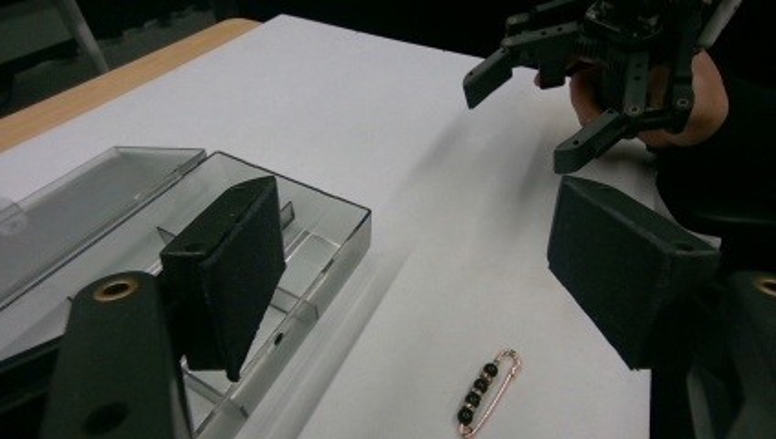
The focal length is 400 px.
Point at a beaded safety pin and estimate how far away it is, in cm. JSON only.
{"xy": [467, 419], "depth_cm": 19.4}
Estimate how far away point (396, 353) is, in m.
0.223
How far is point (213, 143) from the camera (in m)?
0.356
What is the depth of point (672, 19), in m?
0.225
